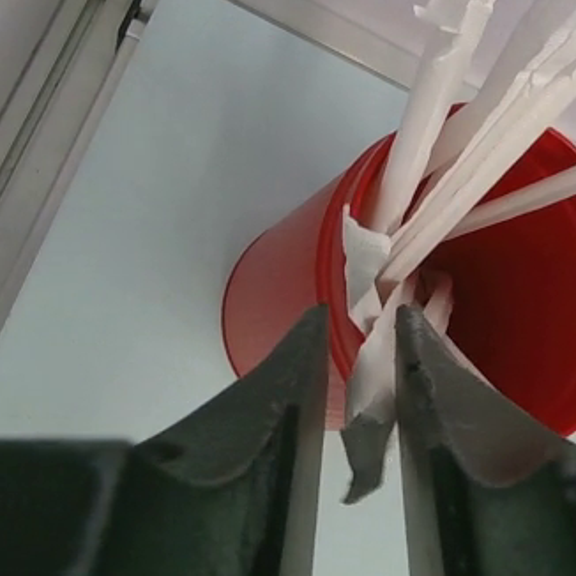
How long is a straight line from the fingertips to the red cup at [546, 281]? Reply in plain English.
From the fingertips, the distance to the red cup at [546, 281] comes to 0.130 m.

